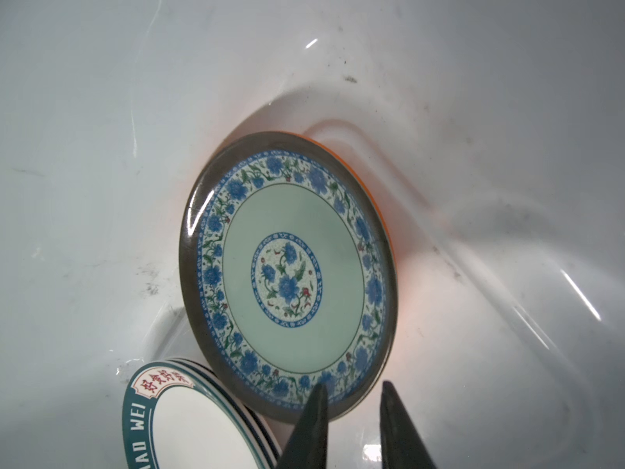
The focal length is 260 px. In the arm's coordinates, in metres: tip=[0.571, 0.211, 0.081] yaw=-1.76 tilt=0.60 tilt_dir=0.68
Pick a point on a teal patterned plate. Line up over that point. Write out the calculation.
Teal patterned plate: at (289, 272)
Going straight down, the gripper lands at: (376, 357)
Offset right in the image ≈ -0.051 m
Offset up in the image ≈ 0.031 m
Image right, in the arm's axes = (cos(yaw), sin(yaw)) = (cos(-1.76), sin(-1.76)) = (-0.188, -0.982)
Image up, in the arm's axes = (-sin(yaw), cos(yaw)) = (0.982, -0.188)
Move = offset right · image right + offset up · image up = -0.051 · (-0.188, -0.982) + 0.031 · (0.982, -0.188) = (0.040, 0.044) m
Target = tip + move = (0.571, 0.211) + (0.040, 0.044) = (0.611, 0.255) m
Distance to move = √(0.040² + 0.044²) = 0.059 m
Lined up before moving (within 0.02 m)? 0.059 ≥ 0.02, so no
